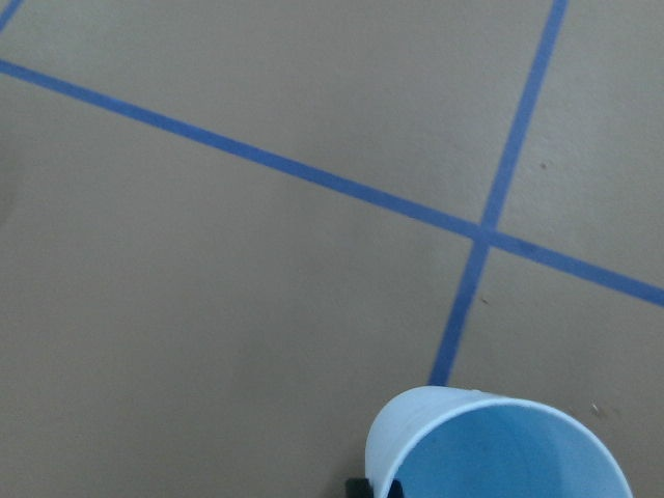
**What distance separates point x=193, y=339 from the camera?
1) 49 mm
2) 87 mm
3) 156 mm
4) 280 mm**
4

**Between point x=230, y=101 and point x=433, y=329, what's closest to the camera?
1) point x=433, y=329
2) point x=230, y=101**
1

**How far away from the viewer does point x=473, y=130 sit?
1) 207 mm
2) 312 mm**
2

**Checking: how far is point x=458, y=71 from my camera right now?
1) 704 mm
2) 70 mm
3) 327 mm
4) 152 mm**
3

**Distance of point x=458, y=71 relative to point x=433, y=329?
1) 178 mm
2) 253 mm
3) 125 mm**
1

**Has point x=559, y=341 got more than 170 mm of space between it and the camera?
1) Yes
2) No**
1

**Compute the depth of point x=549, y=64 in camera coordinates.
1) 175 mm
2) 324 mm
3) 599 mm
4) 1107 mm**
2

